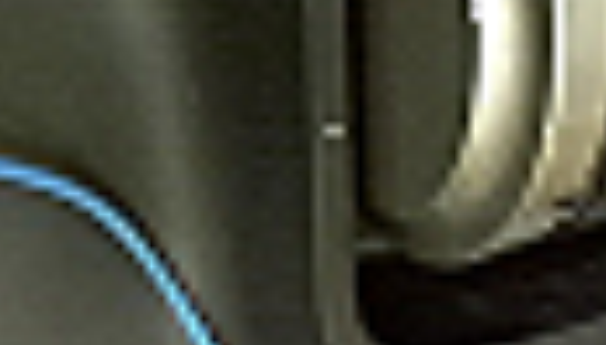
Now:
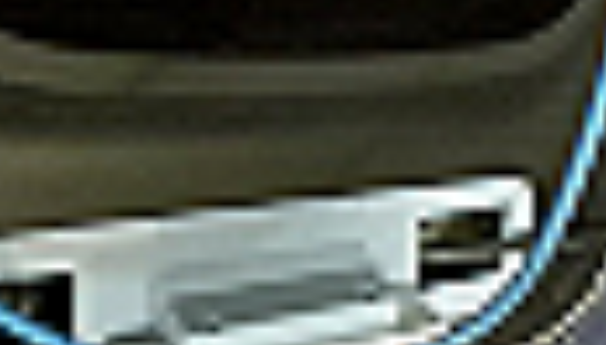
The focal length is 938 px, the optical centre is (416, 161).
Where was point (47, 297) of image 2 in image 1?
out of view
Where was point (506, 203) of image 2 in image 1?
out of view
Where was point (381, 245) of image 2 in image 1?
out of view
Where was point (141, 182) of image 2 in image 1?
out of view
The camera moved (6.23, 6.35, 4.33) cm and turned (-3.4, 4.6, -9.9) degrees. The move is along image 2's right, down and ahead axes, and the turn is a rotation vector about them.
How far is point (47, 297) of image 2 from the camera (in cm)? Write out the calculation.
Match in image 1: out of view, so can't triangulate
Depth: about 25.7 cm
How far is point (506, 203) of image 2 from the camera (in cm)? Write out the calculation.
Match in image 1: out of view, so can't triangulate
Depth: about 33.8 cm
